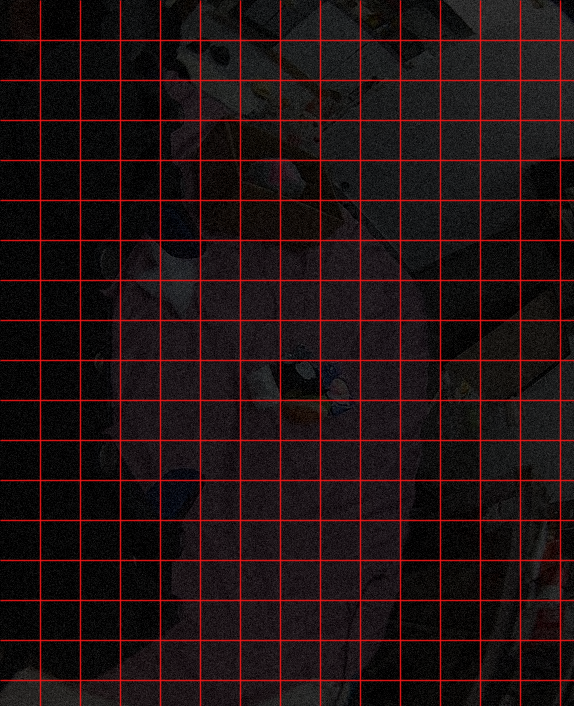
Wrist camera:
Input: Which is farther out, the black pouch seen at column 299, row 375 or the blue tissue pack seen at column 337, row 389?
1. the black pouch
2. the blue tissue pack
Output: 2
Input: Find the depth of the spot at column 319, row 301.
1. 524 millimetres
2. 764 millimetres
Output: 1
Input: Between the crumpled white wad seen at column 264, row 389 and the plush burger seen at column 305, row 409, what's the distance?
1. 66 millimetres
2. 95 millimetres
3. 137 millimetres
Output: 1
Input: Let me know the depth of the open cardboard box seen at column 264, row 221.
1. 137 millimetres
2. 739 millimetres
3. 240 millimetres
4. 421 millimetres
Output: 4
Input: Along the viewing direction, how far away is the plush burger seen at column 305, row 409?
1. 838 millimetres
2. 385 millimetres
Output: 2
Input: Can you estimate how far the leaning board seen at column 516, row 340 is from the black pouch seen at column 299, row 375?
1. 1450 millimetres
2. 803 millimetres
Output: 2
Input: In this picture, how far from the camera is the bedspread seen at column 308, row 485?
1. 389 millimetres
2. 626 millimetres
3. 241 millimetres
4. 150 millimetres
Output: 1
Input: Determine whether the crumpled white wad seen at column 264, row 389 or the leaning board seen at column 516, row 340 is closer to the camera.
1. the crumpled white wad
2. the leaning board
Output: 1
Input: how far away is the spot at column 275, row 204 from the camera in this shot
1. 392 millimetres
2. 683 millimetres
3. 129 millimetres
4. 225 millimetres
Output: 1
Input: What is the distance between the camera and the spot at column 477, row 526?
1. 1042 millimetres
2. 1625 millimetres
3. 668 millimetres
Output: 3
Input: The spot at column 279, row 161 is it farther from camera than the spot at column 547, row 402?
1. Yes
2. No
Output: 2
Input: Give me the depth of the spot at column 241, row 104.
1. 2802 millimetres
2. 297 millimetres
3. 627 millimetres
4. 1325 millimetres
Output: 4
